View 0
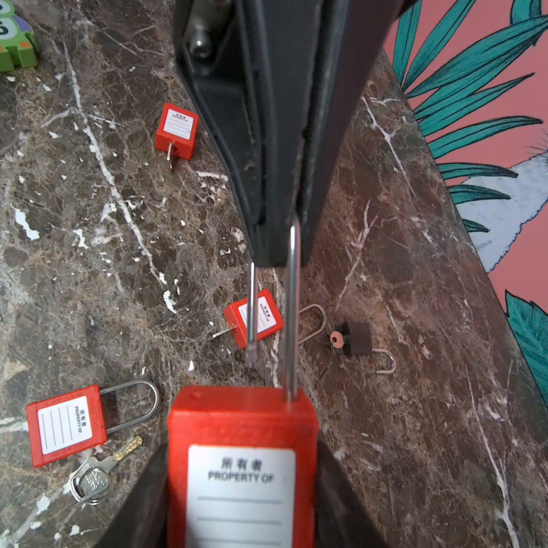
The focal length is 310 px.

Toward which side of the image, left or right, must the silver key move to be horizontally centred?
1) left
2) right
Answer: 2) right
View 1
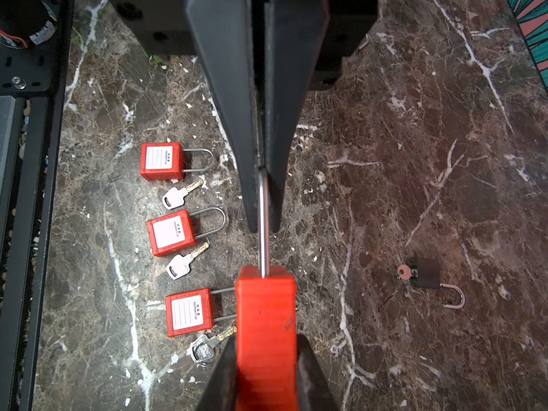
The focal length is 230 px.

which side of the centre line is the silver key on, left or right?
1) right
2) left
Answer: 2) left
